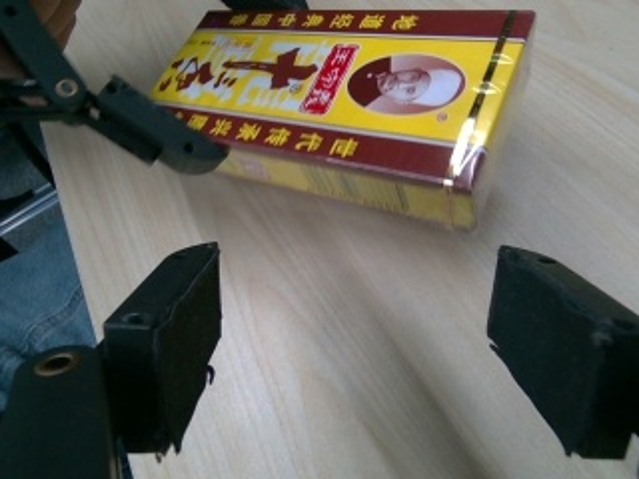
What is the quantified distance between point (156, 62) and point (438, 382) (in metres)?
0.227

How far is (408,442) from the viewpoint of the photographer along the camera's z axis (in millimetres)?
131

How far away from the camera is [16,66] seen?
12.4 cm

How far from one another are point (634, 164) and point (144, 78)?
9.39 inches

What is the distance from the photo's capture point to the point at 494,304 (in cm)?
9.7

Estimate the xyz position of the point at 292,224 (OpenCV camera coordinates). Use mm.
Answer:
(-11, -6, 176)

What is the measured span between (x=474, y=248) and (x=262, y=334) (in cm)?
8.1

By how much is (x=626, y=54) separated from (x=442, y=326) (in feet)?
0.435

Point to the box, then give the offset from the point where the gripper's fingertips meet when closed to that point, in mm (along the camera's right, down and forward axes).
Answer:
(344, 106), offset (0, -44, 11)

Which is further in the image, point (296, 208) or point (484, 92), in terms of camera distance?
point (296, 208)

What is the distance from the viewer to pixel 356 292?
157 millimetres

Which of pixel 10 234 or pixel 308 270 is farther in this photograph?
pixel 10 234

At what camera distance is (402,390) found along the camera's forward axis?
0.454 feet

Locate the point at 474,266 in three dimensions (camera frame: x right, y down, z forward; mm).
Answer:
(53, 9, 150)

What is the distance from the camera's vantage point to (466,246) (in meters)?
0.154

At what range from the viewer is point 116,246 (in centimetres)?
19.5

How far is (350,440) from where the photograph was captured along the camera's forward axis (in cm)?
13.6

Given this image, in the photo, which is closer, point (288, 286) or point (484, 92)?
point (484, 92)
